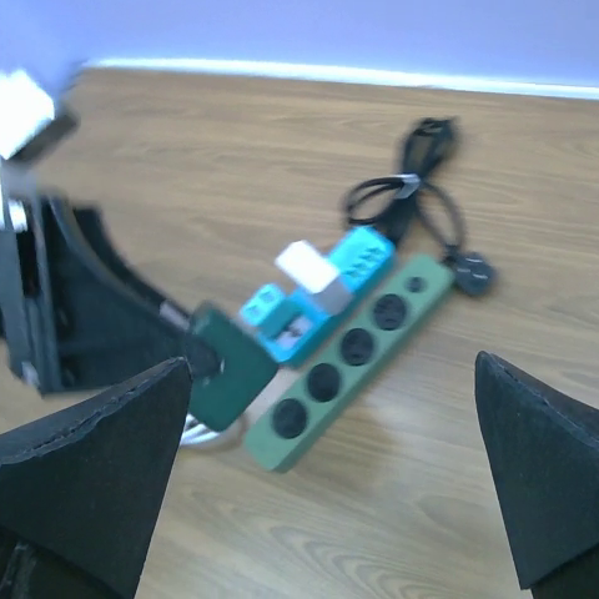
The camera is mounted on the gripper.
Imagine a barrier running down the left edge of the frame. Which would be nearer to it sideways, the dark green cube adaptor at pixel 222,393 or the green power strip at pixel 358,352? The dark green cube adaptor.
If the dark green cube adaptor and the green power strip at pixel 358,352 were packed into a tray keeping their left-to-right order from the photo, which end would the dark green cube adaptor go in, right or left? Left.
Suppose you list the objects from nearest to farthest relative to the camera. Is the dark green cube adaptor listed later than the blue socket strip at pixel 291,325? No.
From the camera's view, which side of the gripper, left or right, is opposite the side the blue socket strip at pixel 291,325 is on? Right.
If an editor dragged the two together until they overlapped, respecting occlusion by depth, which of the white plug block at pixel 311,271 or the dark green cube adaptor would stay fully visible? The dark green cube adaptor.
